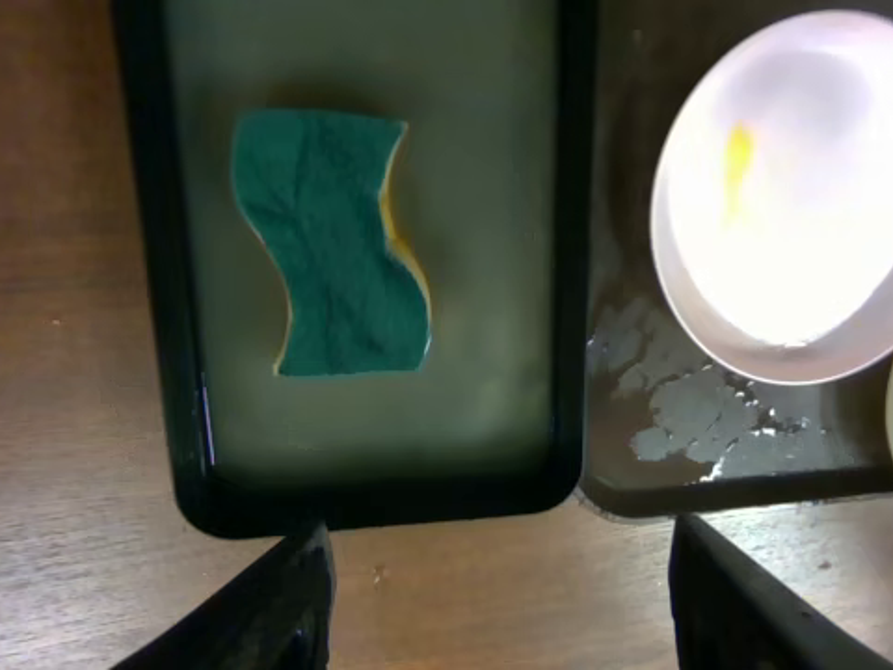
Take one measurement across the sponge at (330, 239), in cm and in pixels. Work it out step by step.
Actual size ≈ 11.4 cm
Edge pixels: (314, 110), (348, 374)
Apparent size = √((348 - 314)² + (374 - 110)²) = 266 px
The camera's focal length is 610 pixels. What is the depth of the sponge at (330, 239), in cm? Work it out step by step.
Depth = focal length · actual size / apparent size = 610 · 11.4 / 266 = 26.1 cm
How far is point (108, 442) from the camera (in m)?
0.293
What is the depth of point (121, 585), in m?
0.308
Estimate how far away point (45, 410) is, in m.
0.285
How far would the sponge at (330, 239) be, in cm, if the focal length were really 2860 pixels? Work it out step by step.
Depth = focal length · actual size / apparent size = 2860 · 11.4 / 266 = 122.6 cm
